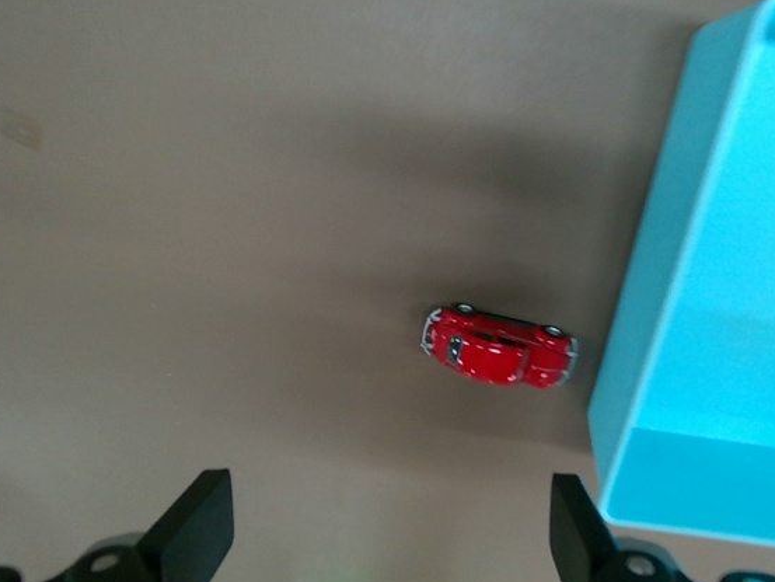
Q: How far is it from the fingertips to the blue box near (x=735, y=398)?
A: It's 37.0 cm.
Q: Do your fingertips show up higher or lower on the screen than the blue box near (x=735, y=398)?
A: The fingertips are lower in the photo.
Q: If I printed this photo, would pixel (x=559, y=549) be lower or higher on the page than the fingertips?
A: Pixel (x=559, y=549) is lower in the photo.
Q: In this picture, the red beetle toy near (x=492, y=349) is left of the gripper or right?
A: Right, that's it.
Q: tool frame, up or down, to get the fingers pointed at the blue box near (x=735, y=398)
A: Move the gripper down.
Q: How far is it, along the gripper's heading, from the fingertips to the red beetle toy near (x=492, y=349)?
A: It's 20.9 cm.
